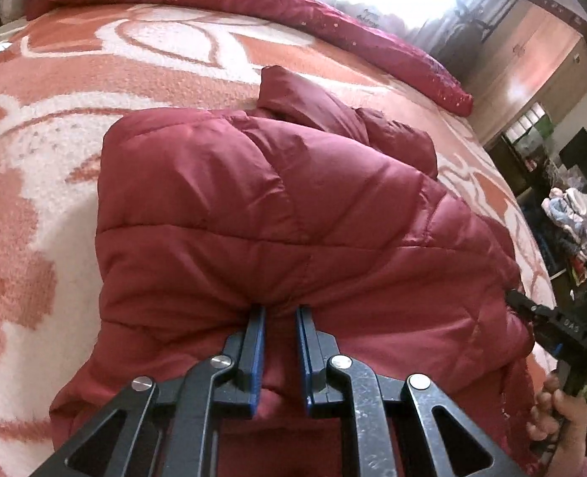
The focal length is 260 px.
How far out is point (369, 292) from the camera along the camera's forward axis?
0.122 metres

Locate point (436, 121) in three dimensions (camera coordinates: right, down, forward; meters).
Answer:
(0.420, -0.340, 0.613)

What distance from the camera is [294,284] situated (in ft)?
0.371

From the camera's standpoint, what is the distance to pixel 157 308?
92 millimetres

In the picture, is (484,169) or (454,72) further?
(454,72)

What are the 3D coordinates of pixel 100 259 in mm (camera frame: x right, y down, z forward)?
(-91, 9, 97)

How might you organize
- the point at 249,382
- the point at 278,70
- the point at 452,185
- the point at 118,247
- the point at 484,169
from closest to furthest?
the point at 249,382, the point at 118,247, the point at 278,70, the point at 452,185, the point at 484,169

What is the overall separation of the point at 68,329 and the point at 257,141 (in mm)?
156

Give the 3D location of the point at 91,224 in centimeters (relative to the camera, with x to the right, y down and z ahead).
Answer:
(-14.3, -1.2, 14.2)

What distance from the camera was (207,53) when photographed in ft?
1.059

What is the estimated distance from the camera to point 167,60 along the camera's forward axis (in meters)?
0.276

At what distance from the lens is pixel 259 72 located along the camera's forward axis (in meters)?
0.339

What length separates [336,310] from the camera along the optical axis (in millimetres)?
119

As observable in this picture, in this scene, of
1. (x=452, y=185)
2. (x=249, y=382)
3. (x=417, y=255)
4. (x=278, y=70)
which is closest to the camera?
(x=249, y=382)

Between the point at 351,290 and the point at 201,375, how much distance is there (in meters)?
0.078

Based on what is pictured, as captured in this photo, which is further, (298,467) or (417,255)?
(417,255)

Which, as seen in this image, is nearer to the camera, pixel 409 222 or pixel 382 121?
pixel 409 222

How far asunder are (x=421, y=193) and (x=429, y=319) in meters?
0.073

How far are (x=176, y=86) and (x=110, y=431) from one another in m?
0.332

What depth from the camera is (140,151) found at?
9.8cm

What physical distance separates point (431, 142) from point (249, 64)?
302 mm

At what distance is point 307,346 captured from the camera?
8.7 centimetres

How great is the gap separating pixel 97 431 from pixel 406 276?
145 millimetres
